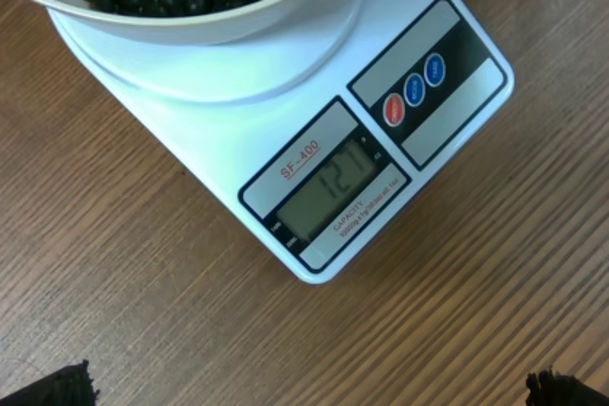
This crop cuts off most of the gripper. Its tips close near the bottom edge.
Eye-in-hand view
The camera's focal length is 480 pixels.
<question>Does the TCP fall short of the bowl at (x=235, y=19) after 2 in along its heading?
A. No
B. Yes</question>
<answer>B.</answer>
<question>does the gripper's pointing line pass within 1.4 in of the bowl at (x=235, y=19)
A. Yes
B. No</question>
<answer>B.</answer>
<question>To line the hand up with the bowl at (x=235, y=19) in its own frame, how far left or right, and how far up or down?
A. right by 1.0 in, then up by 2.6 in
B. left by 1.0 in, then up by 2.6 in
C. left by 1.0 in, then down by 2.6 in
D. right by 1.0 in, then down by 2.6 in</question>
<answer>B.</answer>
